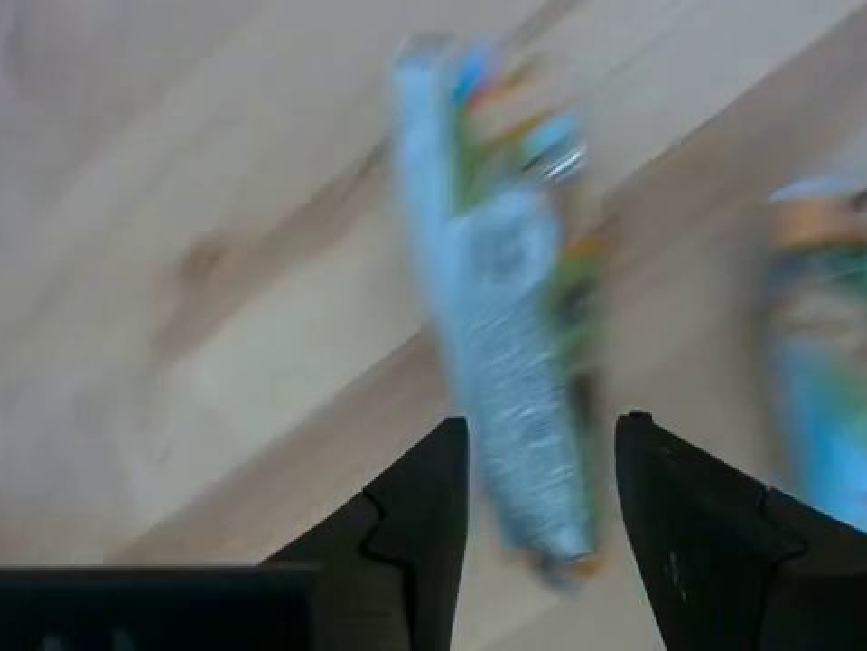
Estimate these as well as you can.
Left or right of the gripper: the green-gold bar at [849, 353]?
right

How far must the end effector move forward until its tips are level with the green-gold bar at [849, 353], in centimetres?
3.2

